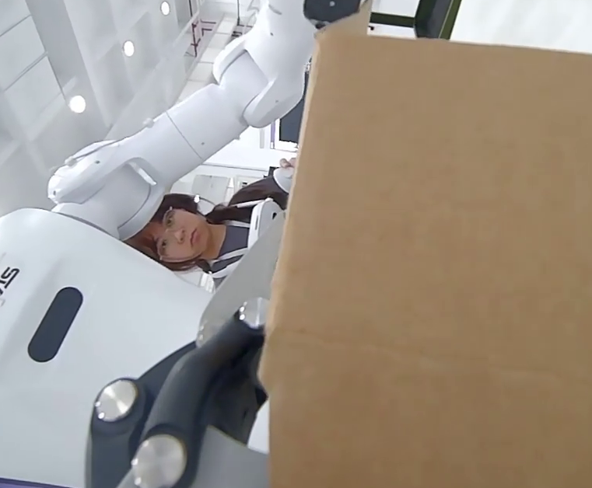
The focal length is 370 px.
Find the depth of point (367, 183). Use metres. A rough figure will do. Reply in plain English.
From the lens, point (367, 183) is about 0.07 m away.

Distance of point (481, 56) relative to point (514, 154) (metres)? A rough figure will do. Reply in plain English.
The estimated distance from point (481, 56) to point (514, 154) is 0.03 m.

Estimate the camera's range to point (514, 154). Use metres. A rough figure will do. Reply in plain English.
Point (514, 154) appears at a camera distance of 0.07 m.

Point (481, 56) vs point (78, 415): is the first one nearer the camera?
Yep.

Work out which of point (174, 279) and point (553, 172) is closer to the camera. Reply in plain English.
Between point (553, 172) and point (174, 279), the nearer to the camera turns out to be point (553, 172).

